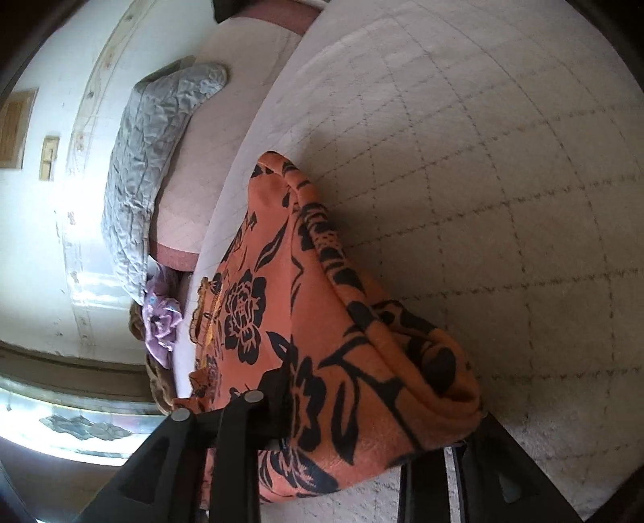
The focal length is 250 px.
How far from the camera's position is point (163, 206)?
0.493 m

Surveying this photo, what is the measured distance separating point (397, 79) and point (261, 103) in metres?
0.431

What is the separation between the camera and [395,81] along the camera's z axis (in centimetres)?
12.8

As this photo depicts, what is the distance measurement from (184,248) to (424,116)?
647 mm

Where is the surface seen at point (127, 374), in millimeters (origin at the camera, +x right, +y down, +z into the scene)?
(-1089, 502, 957)

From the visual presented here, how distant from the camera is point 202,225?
56.1cm

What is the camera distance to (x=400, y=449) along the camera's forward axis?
4.8cm

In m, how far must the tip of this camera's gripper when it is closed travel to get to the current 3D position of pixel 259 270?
0.080

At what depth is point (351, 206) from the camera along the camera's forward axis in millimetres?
149

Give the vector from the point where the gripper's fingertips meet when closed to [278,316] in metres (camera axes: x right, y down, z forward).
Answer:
(-0.029, -0.017, 0.014)

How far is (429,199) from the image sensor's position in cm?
10.7

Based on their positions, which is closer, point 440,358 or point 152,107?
point 440,358

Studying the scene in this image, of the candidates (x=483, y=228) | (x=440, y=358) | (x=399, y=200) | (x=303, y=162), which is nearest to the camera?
(x=440, y=358)

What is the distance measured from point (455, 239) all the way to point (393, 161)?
0.063 m

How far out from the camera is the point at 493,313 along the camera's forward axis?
0.256 ft

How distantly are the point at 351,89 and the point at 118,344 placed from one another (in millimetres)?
1546

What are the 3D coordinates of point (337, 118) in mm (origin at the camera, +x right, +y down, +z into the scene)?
(9, -140, 176)

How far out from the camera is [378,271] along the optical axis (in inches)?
4.99

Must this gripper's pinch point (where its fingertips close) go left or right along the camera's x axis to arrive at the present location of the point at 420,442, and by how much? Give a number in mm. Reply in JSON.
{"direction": "right", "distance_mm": 21}

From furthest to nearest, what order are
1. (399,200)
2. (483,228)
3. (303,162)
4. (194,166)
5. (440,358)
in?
(194,166) > (303,162) > (399,200) > (483,228) > (440,358)

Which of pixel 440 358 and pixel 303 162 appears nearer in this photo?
pixel 440 358

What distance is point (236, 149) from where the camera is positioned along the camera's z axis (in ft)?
1.556

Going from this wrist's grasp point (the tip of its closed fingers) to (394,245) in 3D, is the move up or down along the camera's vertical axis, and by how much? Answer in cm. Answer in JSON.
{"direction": "up", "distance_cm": 5.6}

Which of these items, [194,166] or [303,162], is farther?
[194,166]

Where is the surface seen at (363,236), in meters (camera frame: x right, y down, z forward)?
(0.021, -0.027, 0.138)

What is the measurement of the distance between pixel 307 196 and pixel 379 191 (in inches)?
1.62

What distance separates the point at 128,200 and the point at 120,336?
996 mm
